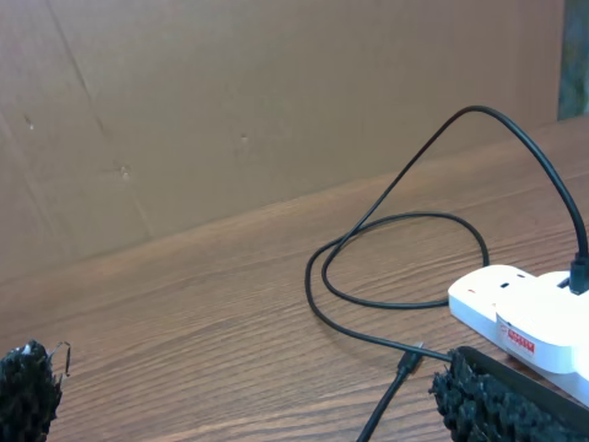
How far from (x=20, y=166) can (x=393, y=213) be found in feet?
1.78

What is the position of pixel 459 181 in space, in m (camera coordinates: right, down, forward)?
(0.219, -0.054, 0.554)

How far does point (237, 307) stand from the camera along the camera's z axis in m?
0.42

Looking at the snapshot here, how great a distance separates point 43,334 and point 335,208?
0.42 metres

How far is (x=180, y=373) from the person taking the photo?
35.6cm

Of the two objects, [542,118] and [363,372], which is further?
[542,118]

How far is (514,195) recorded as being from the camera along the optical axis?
489 mm

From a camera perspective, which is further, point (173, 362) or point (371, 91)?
point (371, 91)

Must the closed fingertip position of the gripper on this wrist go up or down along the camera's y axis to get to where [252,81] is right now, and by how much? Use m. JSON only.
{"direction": "up", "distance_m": 0.233}

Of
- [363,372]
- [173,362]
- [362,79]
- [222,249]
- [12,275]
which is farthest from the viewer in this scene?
[12,275]

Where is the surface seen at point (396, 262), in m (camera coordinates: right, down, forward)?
(0.106, 0.043, 0.429)

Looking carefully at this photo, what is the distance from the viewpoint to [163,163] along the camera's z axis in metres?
0.59

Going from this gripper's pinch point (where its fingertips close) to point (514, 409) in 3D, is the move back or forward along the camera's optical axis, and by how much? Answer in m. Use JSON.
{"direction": "back", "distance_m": 0.019}

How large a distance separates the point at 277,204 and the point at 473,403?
1.831ft

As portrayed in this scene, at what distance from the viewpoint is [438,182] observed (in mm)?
570

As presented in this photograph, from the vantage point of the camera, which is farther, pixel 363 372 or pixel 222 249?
pixel 222 249

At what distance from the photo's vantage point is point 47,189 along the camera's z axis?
580 mm

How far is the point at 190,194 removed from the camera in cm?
61.7

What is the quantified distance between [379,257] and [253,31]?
34.4cm

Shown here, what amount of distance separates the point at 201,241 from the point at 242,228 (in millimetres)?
63

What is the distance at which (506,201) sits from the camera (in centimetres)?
48.2

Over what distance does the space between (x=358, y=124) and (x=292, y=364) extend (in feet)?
1.29

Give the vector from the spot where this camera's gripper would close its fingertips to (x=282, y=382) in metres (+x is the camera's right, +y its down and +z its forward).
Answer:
(-0.001, 0.096, 0.229)

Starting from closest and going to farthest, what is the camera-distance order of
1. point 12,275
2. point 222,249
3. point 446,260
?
point 446,260 < point 222,249 < point 12,275

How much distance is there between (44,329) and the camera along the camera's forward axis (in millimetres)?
476

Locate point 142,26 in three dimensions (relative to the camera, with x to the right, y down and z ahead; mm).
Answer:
(-203, -261, 513)

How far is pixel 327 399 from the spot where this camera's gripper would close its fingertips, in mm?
231
